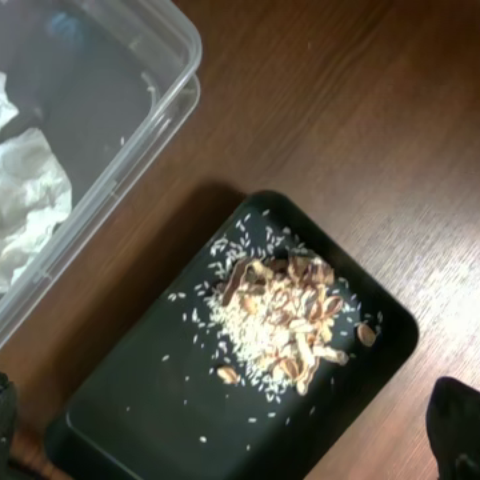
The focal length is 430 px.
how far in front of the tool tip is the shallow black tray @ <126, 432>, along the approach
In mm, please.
193 mm
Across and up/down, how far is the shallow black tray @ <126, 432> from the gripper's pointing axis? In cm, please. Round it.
8 cm left and 23 cm down
